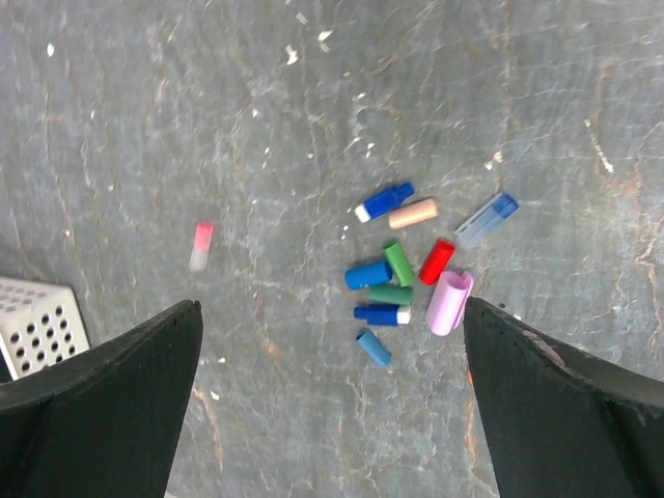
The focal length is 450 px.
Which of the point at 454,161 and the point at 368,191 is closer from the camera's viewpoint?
the point at 454,161

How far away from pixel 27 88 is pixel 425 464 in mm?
454

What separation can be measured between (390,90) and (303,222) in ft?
0.361

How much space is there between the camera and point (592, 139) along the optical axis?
0.806 feet

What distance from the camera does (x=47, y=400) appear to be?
0.070 metres

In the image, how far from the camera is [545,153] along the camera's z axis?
257 mm

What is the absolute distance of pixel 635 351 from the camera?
281mm

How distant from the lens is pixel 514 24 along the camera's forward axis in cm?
23.8

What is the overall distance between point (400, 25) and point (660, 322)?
0.237 metres

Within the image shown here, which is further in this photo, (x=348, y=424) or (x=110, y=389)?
(x=348, y=424)

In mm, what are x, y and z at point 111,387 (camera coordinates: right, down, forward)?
(-43, 27, 88)

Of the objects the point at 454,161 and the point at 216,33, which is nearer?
the point at 454,161

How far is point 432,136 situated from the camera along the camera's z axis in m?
0.274

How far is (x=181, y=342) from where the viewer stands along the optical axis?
0.126m

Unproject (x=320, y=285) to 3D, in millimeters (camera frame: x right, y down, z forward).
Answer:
(-9, 28, 343)

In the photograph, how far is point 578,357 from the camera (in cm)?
9.2

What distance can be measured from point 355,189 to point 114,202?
21.5 centimetres

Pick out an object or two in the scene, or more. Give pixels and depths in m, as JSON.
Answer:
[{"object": "pen caps", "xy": [397, 264], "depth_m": 0.304}]
